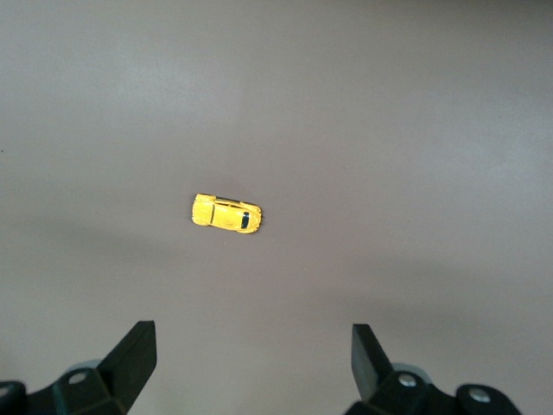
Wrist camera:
**Looking at this picture, how long is the yellow beetle car?**
roughly 10.3 cm

**Ignore everything else; how wide is the yellow beetle car?**
roughly 4.6 cm

